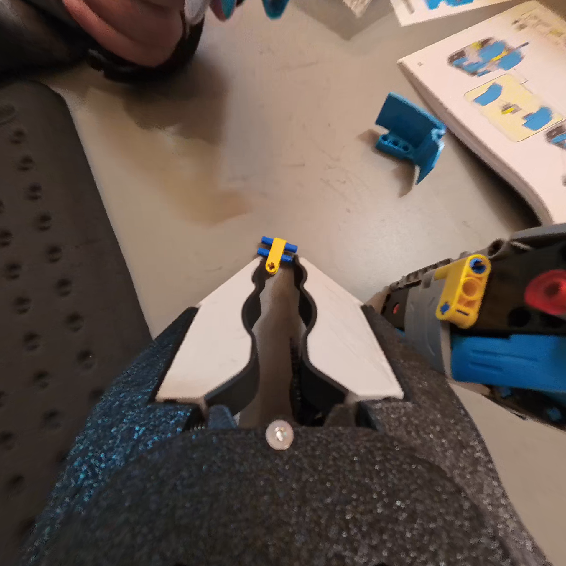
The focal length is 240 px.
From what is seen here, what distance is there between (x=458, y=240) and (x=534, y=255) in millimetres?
113

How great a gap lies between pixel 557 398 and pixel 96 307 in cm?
19.9

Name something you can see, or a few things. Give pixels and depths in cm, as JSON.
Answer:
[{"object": "part-built model", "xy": [490, 330], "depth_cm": 6.8}, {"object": "loose blue panel", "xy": [409, 134], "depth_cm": 16.3}]

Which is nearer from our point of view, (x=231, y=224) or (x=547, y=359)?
(x=547, y=359)

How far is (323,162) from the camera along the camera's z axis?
0.563 feet

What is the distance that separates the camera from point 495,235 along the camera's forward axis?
0.161 m

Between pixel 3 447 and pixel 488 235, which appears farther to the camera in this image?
pixel 488 235

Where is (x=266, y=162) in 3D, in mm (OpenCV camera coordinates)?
(-12, -87, 171)

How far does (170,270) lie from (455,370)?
157 millimetres

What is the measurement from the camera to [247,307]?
9.5 centimetres

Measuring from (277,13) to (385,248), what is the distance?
0.127 metres

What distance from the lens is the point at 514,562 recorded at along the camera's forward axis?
0.127ft

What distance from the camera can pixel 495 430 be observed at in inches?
5.48

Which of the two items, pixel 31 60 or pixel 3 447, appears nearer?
pixel 3 447

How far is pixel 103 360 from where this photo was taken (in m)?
0.128

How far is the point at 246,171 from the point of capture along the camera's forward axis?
0.170 metres

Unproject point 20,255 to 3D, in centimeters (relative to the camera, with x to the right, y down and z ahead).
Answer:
(-15.2, -1.6, 13.7)

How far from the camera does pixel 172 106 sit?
0.589 feet
